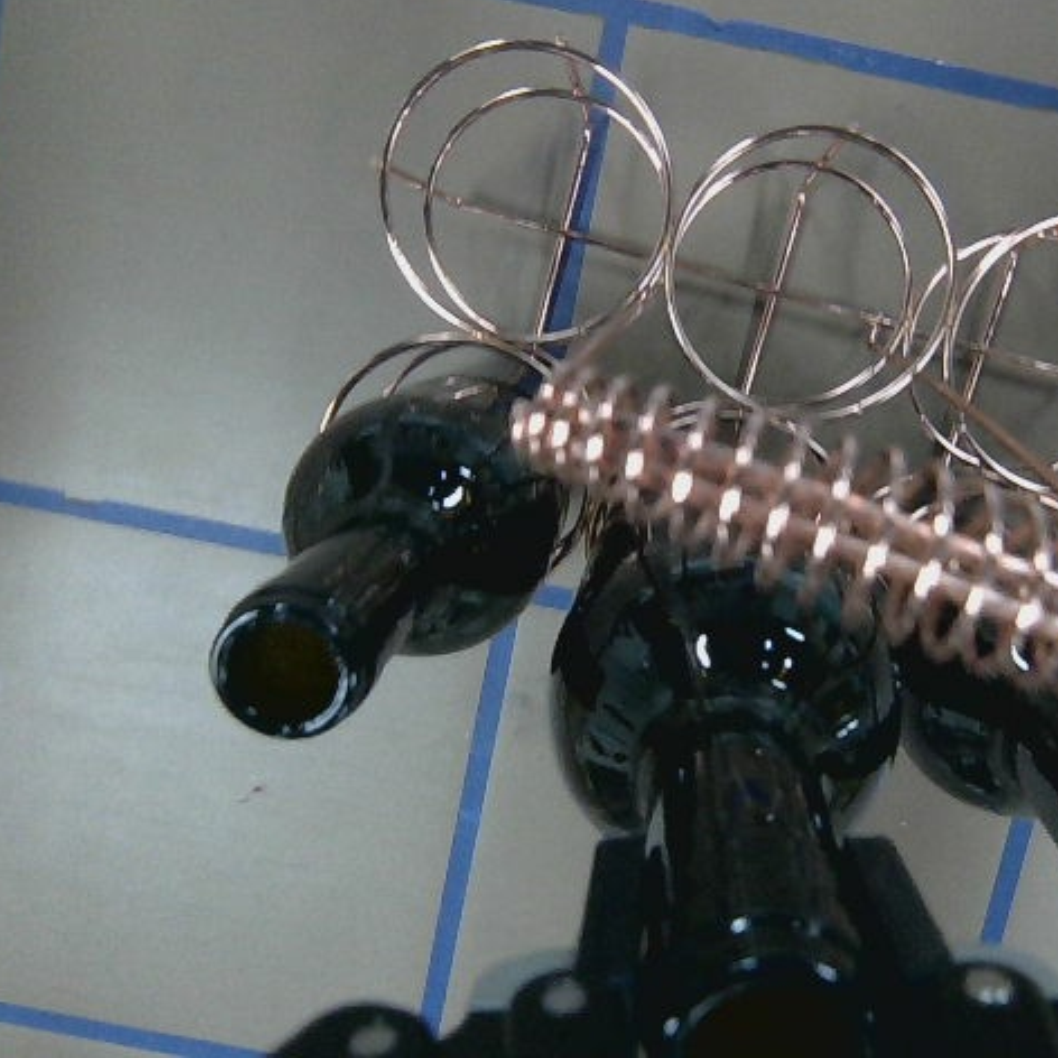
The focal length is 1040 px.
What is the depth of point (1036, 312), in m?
0.419
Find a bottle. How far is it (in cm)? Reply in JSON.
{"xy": [420, 525], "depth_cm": 23.4}
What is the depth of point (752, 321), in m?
0.420
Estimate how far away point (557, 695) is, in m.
0.200
